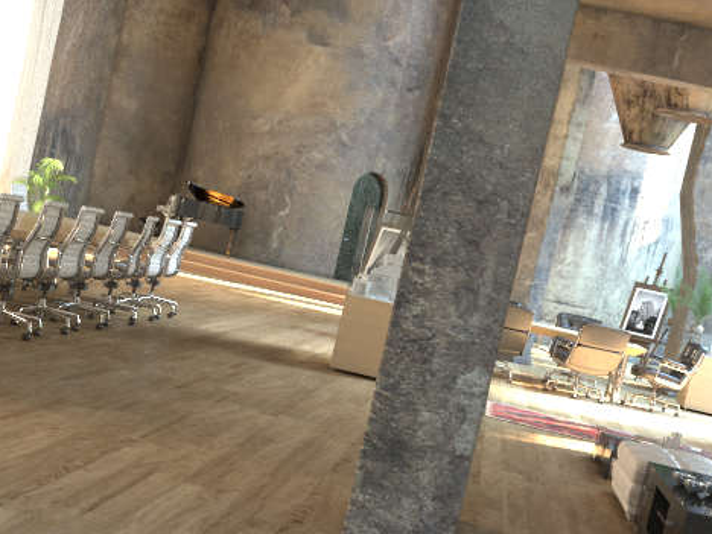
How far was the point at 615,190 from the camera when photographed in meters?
26.2

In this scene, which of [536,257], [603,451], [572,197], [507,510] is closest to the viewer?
[507,510]

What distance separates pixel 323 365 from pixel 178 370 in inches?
115

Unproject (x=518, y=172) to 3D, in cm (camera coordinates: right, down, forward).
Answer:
(64, -37, 533)

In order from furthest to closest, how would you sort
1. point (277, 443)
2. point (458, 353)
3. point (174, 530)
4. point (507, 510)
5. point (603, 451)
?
point (603, 451) > point (277, 443) > point (507, 510) > point (458, 353) > point (174, 530)

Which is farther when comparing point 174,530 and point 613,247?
point 613,247

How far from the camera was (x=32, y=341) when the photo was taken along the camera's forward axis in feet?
31.4

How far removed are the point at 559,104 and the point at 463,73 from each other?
14051mm

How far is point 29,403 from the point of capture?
276 inches

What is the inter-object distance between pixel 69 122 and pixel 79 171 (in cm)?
149

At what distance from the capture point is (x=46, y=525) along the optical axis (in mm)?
4653

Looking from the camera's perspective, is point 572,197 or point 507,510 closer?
point 507,510

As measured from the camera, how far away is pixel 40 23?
22.4 meters

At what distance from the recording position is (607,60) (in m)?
12.9

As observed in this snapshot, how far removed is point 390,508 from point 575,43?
27.5 ft

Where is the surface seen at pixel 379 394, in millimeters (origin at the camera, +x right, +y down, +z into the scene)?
(94, 517, 5384)

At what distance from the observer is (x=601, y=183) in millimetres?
26183

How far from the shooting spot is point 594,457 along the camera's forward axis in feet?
32.2

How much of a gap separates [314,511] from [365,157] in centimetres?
2145

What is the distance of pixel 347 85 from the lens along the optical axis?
26808 millimetres

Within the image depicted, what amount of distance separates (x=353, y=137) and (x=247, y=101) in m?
2.28

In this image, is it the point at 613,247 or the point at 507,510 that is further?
the point at 613,247

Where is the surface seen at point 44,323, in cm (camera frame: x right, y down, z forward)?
(-256, 46, 1089)
